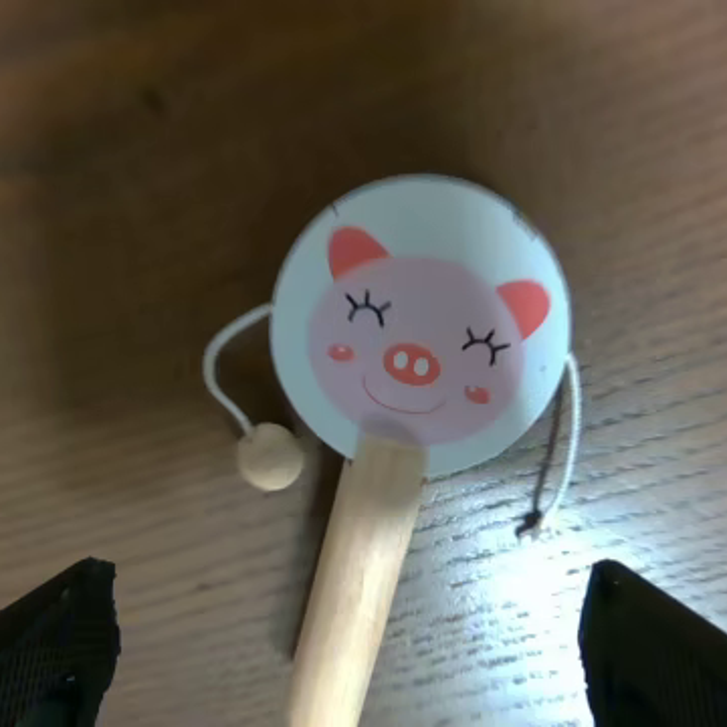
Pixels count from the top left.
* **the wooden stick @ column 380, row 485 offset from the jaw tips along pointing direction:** 2 centimeters
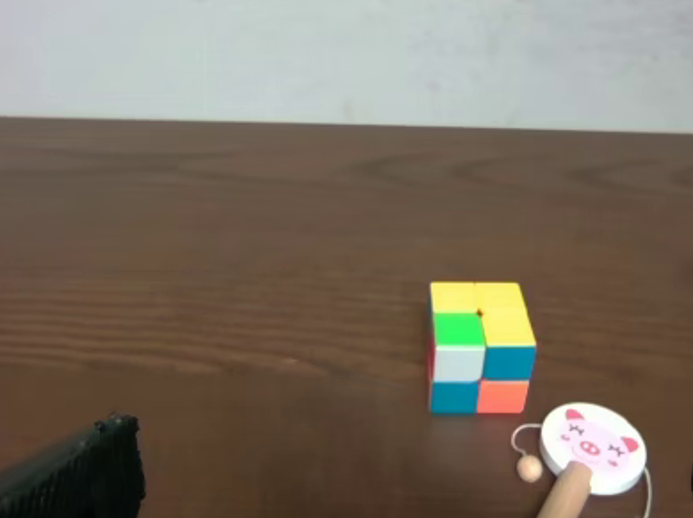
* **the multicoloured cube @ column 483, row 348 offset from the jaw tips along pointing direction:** 16 centimeters
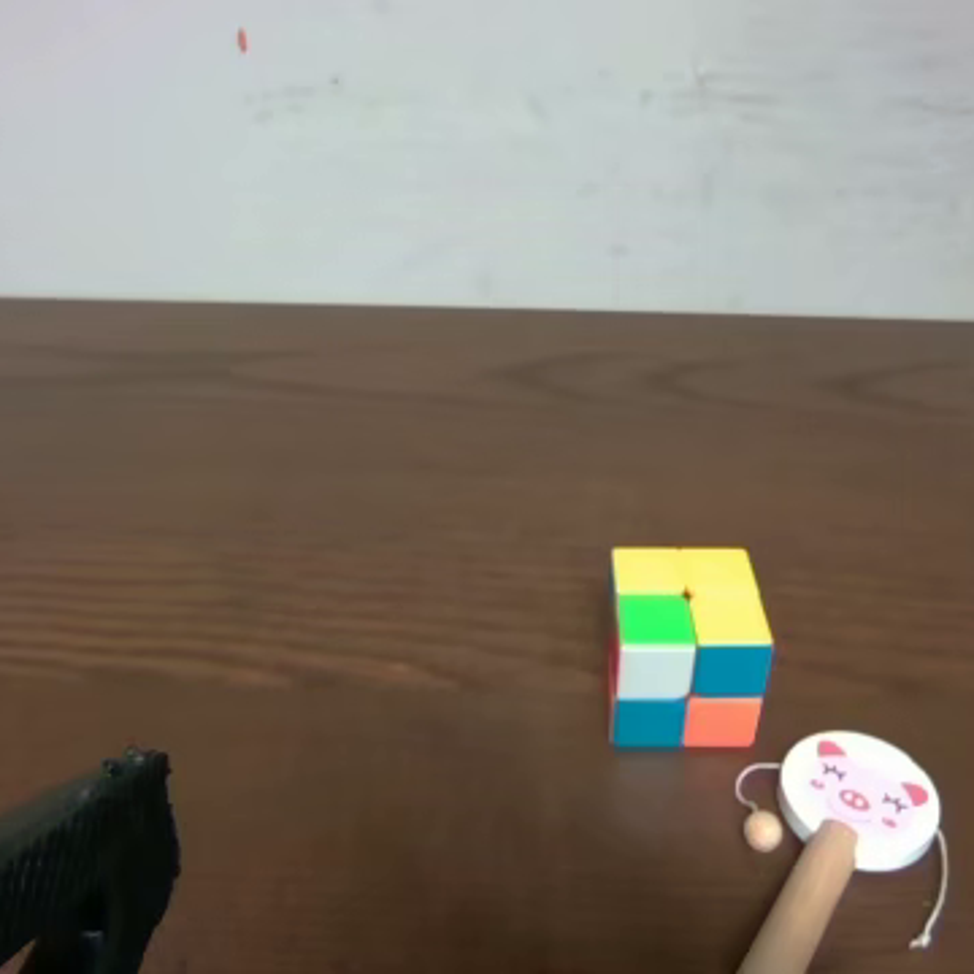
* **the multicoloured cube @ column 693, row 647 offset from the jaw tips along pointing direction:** 16 centimeters
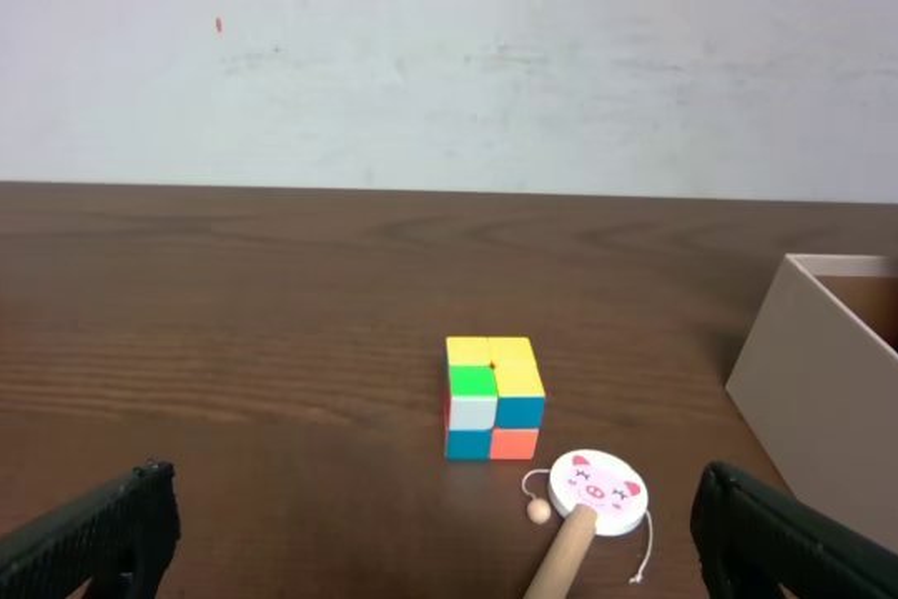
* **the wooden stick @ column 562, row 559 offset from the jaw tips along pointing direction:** 10 centimeters
